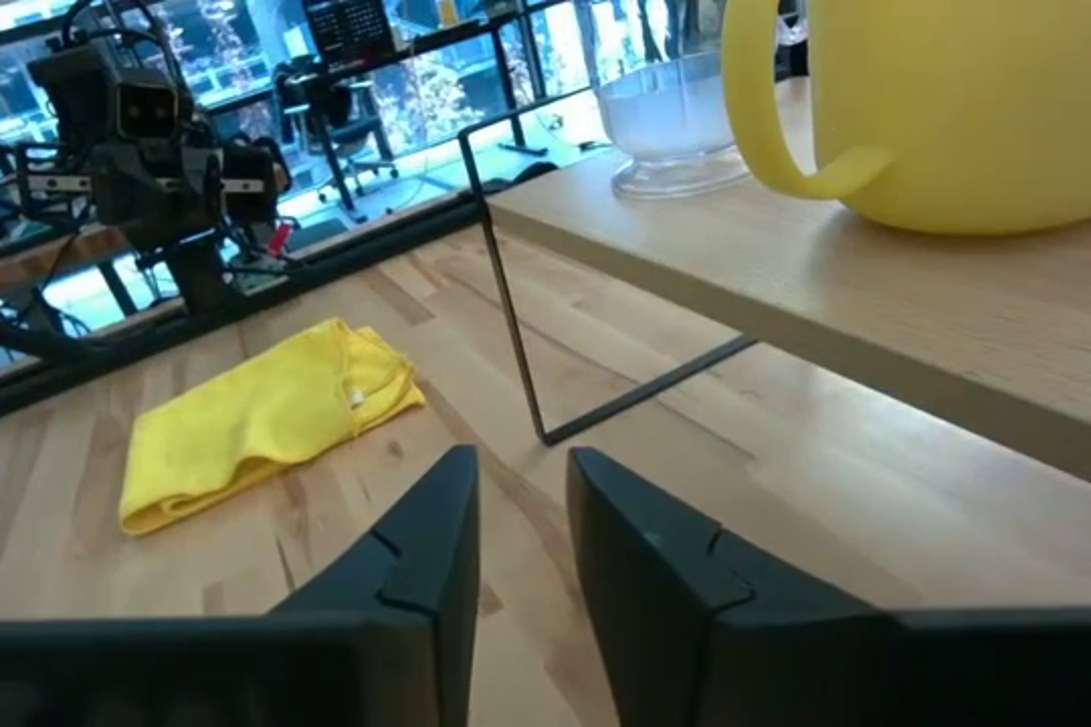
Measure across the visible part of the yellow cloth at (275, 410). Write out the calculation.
Physical size ≈ 21.1 cm
Endpoints: (124, 486), (393, 352)
Size in the image = sqrt((393 - 124)^2 + (486 - 352)^2) = 301 px
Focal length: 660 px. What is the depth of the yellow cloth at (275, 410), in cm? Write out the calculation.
Depth = focal length * physical size / size in the image = 660 * 21.1 / 301 = 46.3 cm
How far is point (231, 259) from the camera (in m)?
0.723
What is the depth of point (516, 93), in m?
4.867
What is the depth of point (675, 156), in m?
0.245
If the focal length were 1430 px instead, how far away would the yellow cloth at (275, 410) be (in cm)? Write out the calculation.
Depth = focal length * physical size / size in the image = 1430 * 21.1 / 301 = 100.2 cm
